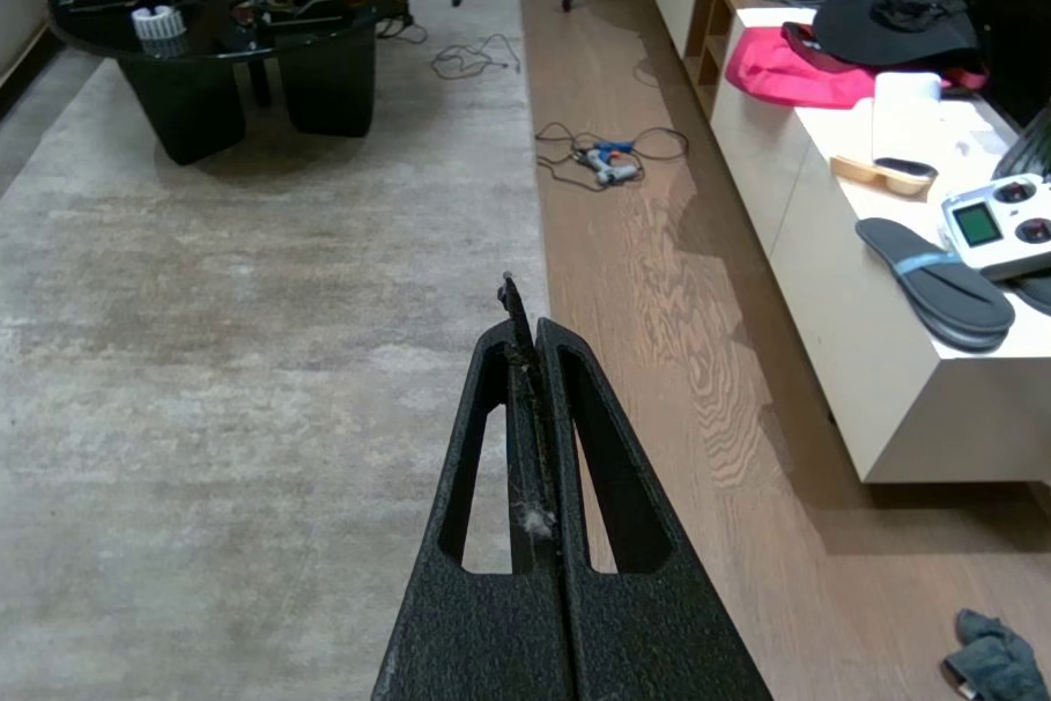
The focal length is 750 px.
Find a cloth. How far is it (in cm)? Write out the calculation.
Location: (998, 665)
Edges: (971, 700), (1021, 637)
Span in pixels = sqrt((1021 - 971)**2 + (700 - 637)**2) = 80 px
Actual span ~ 11.6 cm
Depth = focal length * actual span / span in pixels = 750 * 11.6 / 80 = 108.8 cm
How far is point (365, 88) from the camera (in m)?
2.042
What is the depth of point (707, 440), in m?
1.409
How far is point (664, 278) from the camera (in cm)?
171.8
